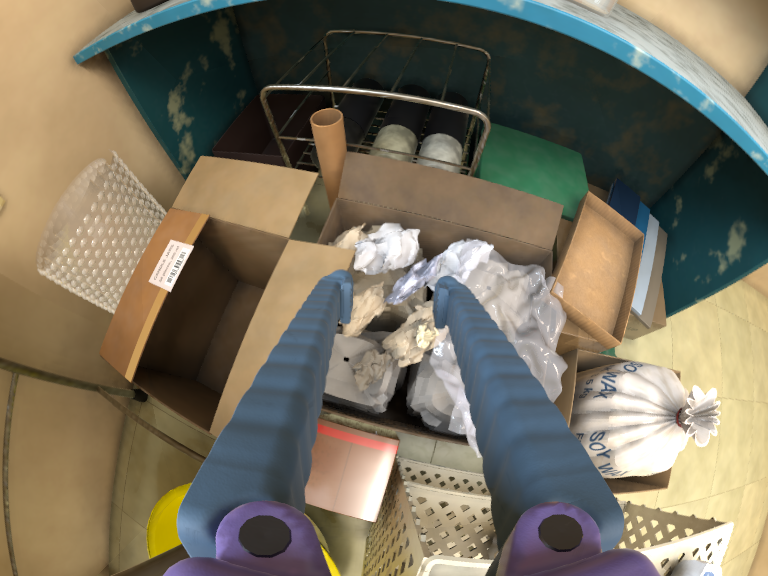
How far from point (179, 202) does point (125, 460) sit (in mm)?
808

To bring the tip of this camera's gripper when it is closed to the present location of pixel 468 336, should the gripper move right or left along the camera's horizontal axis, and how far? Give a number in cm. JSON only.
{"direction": "right", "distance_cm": 3.7}

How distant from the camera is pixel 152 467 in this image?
23.80 inches

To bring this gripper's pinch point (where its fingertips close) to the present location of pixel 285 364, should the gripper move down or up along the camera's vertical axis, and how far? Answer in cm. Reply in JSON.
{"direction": "down", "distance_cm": 2.0}

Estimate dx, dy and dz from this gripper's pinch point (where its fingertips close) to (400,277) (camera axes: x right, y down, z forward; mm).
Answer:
(21, -29, 259)

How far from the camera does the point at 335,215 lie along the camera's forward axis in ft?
1.903

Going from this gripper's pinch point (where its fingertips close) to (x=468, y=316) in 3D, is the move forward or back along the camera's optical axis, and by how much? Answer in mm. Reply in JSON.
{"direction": "back", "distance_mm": 108}

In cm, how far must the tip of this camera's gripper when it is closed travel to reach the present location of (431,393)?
23.4

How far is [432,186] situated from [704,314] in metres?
1.317

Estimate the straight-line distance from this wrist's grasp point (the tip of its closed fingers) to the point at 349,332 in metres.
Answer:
0.207

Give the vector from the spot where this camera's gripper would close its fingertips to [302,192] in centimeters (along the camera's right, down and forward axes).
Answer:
(-14.4, -16.7, 17.6)

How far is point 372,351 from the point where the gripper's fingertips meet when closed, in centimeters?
19.1

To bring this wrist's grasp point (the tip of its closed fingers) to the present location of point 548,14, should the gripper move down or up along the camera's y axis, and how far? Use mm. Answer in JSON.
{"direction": "up", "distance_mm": 274}

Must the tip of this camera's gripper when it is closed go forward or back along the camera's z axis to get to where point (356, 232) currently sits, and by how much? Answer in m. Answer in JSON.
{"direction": "forward", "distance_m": 0.249}

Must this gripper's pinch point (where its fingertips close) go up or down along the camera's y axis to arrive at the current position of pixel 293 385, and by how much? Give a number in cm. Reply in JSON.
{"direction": "down", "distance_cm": 2.4}

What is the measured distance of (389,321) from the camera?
2.080 feet

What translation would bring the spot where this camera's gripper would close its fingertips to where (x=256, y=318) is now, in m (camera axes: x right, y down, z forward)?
(-0.190, 0.033, 0.105)

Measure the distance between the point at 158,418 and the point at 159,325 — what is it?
361mm

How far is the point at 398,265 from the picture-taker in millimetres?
524

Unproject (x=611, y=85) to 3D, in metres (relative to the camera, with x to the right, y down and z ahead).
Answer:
(0.604, -0.538, 0.531)
